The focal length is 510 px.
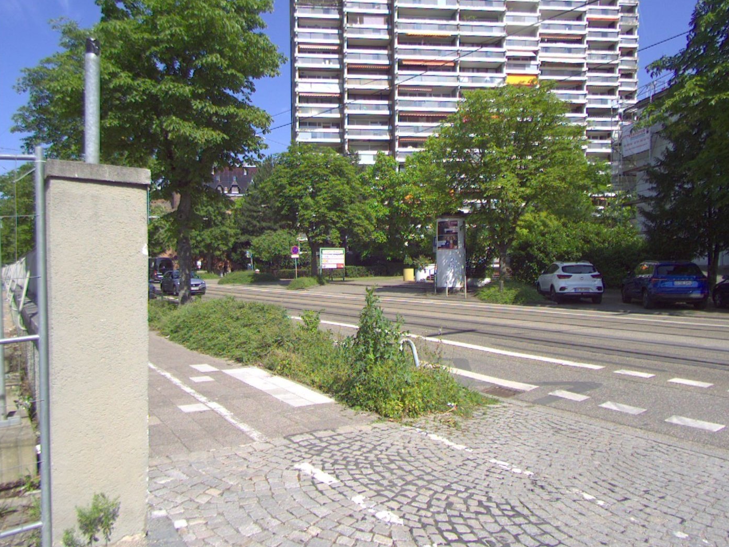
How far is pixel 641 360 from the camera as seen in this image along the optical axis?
8398 mm

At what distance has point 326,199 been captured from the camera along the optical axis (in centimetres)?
3730

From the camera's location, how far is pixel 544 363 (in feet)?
27.8

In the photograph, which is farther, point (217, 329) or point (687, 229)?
point (687, 229)

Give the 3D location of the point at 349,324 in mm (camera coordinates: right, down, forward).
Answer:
(-191, 581, 6101)

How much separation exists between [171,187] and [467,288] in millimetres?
17964

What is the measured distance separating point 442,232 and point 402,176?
20.8 meters

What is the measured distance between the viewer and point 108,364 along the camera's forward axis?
24.8ft

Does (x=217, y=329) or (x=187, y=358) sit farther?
(x=217, y=329)

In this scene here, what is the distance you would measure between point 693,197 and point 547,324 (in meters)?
12.4

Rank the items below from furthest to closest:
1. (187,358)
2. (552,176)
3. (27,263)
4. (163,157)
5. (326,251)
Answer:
(326,251) → (552,176) → (163,157) → (187,358) → (27,263)

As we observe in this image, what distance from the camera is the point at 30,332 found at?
2.42 meters

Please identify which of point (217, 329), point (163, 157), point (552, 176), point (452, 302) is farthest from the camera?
point (552, 176)

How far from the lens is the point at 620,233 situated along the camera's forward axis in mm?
28761

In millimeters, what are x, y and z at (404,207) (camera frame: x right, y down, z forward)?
(3558, -5824, 47625)

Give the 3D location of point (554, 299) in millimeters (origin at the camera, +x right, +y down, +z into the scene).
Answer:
(7538, 1001, 21221)

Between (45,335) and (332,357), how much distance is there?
17.8 feet

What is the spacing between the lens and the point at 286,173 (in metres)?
39.0

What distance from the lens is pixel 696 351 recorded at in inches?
362

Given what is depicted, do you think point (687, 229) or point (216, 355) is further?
point (687, 229)

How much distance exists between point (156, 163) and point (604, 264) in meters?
21.8

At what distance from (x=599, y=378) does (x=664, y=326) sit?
6.15 meters

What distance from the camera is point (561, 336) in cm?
1075
